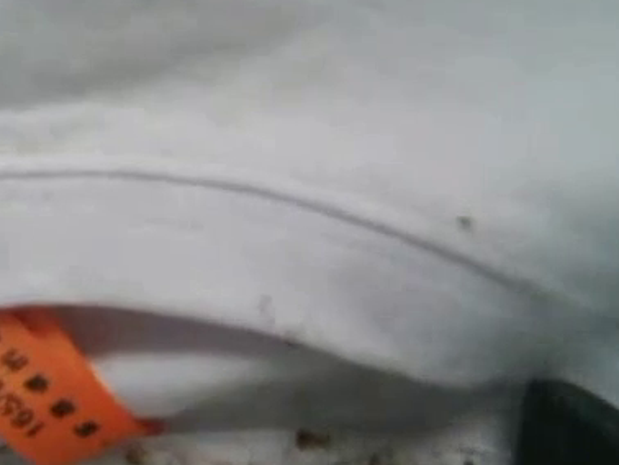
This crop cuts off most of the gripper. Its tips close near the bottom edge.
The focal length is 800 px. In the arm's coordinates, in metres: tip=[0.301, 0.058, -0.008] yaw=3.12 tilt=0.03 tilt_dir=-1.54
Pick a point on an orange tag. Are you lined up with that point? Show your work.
Orange tag: pixel (9, 364)
Where the gripper would land: (204, 434)
Gap right in the image ≈ -0.026 m
Gap up in the image ≈ 0.014 m
Image right, in the arm's axes = (cos(yaw), sin(yaw)) = (cos(3.12), sin(3.12)) = (-1.000, 0.022)
Image up, in the arm's axes = (-sin(yaw), cos(yaw)) = (-0.022, -1.000)
Move = gap right * image right + gap up * image up = -0.026 * (-1.000, 0.022) + 0.014 * (-0.022, -1.000) = (0.026, -0.015) m
New position = tip + move = (0.301, 0.058) + (0.026, -0.015) = (0.327, 0.043) m
Length of the move = sqrt(0.026^2 + (-0.015)^2) = 0.030 m
Lined up (within 0.02 m)? 0.030 >= 0.02, so no
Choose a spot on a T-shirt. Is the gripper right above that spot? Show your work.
T-shirt: pixel (344, 151)
Where the gripper would land: (204, 434)
Gap right in the image ≈ 0.020 m
Gap up in the image ≈ 0.042 m
Image right, in the arm's axes = (cos(yaw), sin(yaw)) = (cos(3.12), sin(3.12)) = (-1.000, 0.022)
Image up, in the arm's axes = (-sin(yaw), cos(yaw)) = (-0.022, -1.000)
Move = gap right * image right + gap up * image up = 0.020 * (-1.000, 0.022) + 0.042 * (-0.022, -1.000) = (-0.021, -0.042) m
New position = tip + move = (0.301, 0.058) + (-0.021, -0.042) = (0.280, 0.016) m
Length of the move = sqrt((-0.021)^2 + (-0.042)^2) = 0.047 m
Lined up (within 0.02 m)? 0.047 >= 0.02, so no
